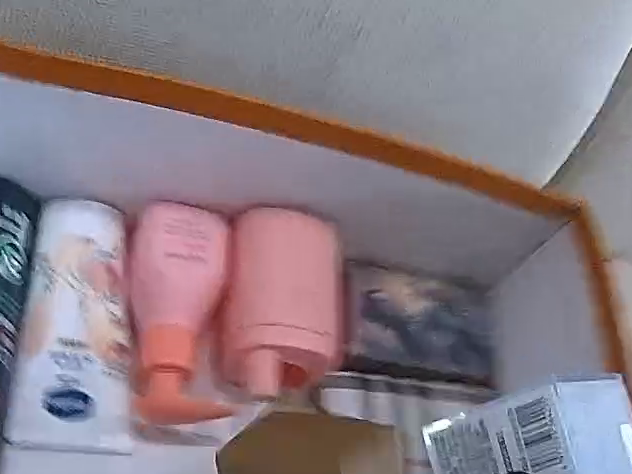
Relative to the dark blue patterned box at (418, 323), the larger salmon bottle at (286, 296) is, in the camera's directions, 6.4 centimeters to the left, 1.1 centimeters up and 5.7 centimeters back.
To place the open orange box at (603, 277) at the pink pump bottle at (175, 301), the robot would have to move it horizontally to the left in the image.
With the open orange box at (603, 277) as the reference, the white tube at (72, 342) lies to the left in the picture.
